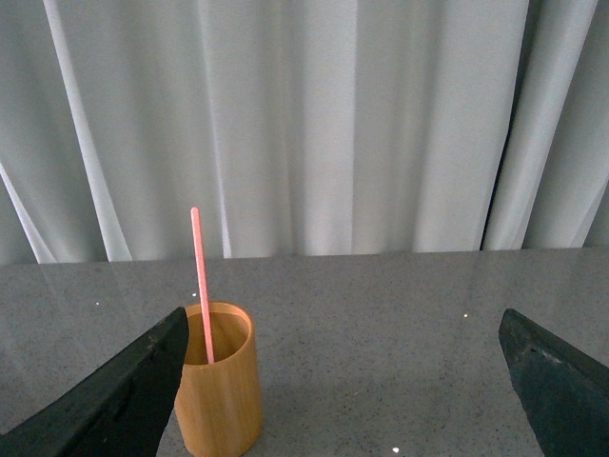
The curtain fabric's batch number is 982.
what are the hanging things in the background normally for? They are curtains, normally used to block light or give privacy.
Does the spot at pixel (68, 250) lie beyond 1 m of the camera? No
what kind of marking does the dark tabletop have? The dark grey surface is scattered with small light specks.
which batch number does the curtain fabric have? Batch number 982
The spot at pixel (358, 289) — depth? ~0.579 m
Any idea how far the holder at (221, 380) is from the chopstick at (201, 281)? ~0.092 m
What distance is the holder at (221, 380) from the camera at? ~0.302 m
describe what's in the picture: A pink stick stands in an orange-brown cup on a dark grey surface, with pale curtains behind and black gripper fingers at the lower edges.
